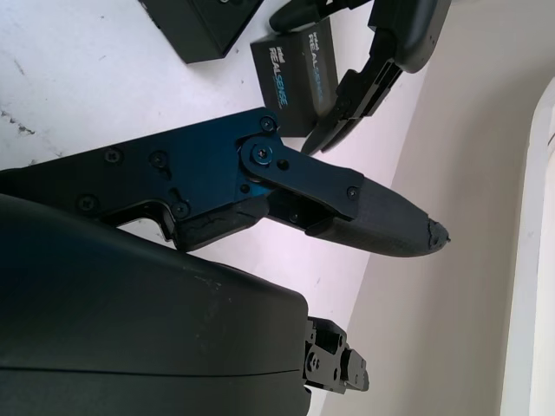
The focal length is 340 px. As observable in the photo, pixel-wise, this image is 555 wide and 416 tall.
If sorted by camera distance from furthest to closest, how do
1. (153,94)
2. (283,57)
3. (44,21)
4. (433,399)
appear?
(433,399) > (283,57) > (153,94) > (44,21)

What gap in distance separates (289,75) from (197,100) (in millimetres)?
99

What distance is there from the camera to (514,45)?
93.2cm

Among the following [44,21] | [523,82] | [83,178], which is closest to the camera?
[83,178]

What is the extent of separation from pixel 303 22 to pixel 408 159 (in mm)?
688

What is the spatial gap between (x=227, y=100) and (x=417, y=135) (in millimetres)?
770

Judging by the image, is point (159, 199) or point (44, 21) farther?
point (44, 21)

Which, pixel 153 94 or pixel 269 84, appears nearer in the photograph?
pixel 153 94

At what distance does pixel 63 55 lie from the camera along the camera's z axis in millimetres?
181

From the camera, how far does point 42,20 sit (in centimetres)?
17.1

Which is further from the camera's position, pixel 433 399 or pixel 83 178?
pixel 433 399

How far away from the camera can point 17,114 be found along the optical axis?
0.555ft

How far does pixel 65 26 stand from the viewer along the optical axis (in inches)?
7.08

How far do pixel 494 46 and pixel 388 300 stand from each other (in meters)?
0.777

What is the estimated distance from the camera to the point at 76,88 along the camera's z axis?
0.190 m

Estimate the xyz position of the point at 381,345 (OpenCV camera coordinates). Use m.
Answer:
(0.208, 0.296, 0.736)

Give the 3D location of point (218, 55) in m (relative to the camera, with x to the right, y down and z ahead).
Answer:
(-0.045, -0.102, 0.226)

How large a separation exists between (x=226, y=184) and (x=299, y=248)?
396 mm

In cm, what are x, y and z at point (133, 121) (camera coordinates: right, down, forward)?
(-9.9, -5.7, 22.3)

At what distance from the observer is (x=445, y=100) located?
3.101 ft

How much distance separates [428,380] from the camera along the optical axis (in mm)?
681

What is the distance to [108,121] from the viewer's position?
0.685 feet

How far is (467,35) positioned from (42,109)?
1139 millimetres
